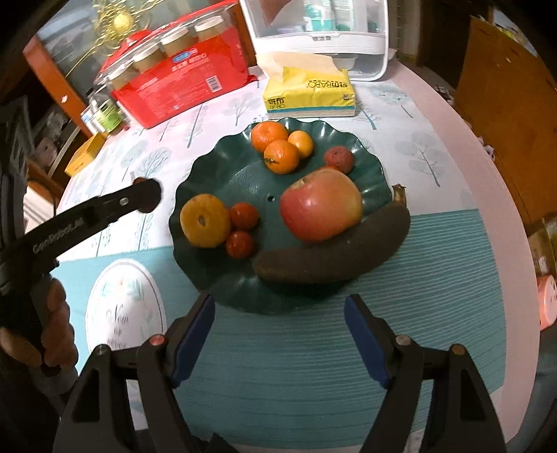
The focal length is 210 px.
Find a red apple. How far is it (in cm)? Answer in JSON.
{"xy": [322, 205], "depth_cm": 15.4}
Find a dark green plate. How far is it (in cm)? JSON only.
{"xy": [233, 172], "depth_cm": 26.1}
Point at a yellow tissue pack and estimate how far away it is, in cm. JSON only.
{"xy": [306, 85], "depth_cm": 24.1}
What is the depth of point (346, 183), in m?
0.155
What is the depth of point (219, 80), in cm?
34.0
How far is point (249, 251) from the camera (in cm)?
20.0
